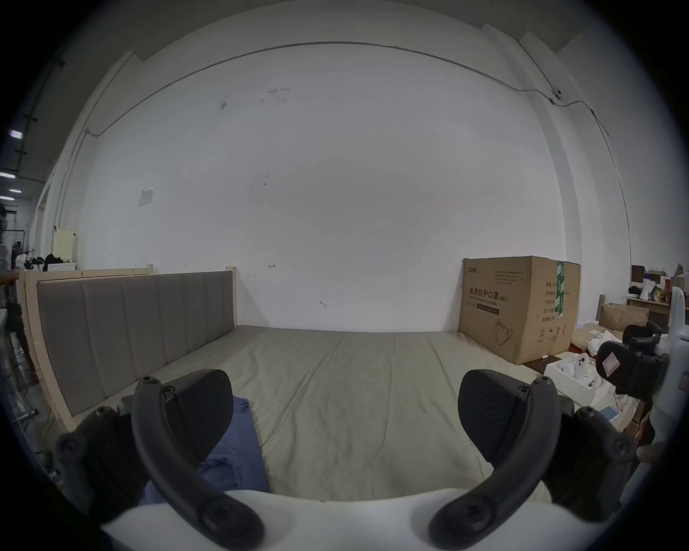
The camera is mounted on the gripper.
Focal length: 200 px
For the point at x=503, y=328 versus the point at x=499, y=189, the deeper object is the point at x=499, y=189.
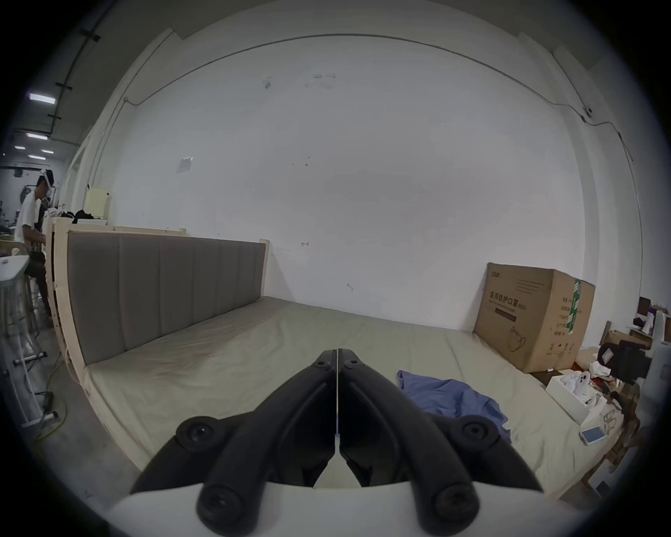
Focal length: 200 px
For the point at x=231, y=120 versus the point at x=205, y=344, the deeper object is the point at x=231, y=120.
